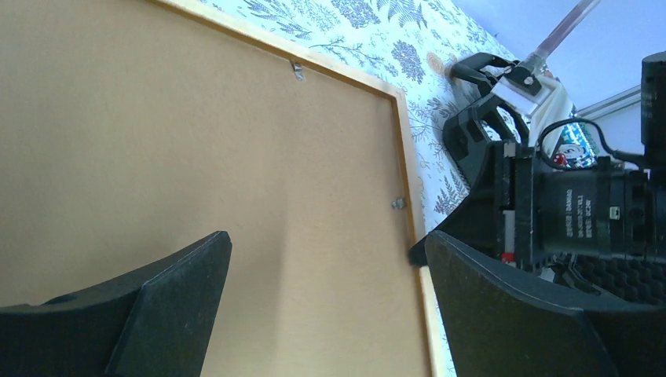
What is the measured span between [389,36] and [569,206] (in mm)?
300

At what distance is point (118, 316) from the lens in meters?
0.07

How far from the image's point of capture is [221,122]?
0.810ft

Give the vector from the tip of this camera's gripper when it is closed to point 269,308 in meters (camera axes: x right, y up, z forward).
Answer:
(-0.041, -0.059, 0.076)

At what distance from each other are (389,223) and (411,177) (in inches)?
2.27

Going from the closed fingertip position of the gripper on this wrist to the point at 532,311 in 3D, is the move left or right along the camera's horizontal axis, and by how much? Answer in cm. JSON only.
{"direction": "right", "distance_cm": 4.4}

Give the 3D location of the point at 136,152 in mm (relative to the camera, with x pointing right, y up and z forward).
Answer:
(-123, 24, 207)

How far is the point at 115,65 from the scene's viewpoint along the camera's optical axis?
21.6 cm

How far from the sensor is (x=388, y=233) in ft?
1.02

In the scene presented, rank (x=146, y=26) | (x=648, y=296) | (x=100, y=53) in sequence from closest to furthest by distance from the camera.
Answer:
1. (x=100, y=53)
2. (x=146, y=26)
3. (x=648, y=296)

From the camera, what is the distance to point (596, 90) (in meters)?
0.75

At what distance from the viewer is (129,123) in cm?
21.0

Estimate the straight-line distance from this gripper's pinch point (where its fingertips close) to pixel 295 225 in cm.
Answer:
11.1

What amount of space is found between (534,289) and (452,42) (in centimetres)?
52.5

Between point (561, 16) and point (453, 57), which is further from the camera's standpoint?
point (561, 16)

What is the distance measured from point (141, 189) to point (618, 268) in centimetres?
51.7

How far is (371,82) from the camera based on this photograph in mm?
349

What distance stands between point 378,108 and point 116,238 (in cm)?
26.3

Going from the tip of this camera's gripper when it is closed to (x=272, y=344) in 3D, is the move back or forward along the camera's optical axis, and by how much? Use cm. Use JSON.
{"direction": "forward", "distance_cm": 6.9}

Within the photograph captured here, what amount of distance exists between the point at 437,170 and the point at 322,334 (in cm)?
23.2

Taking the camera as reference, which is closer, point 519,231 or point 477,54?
point 519,231

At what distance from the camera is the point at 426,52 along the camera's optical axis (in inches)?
18.10

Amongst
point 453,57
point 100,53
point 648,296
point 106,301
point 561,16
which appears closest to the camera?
point 106,301

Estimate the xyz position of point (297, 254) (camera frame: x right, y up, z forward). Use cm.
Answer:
(-2.8, -4.6, 25.0)

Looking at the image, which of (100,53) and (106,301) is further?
(100,53)

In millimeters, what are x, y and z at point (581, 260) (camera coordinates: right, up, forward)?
(298, -82, 403)

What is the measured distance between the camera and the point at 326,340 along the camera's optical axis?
0.793 feet
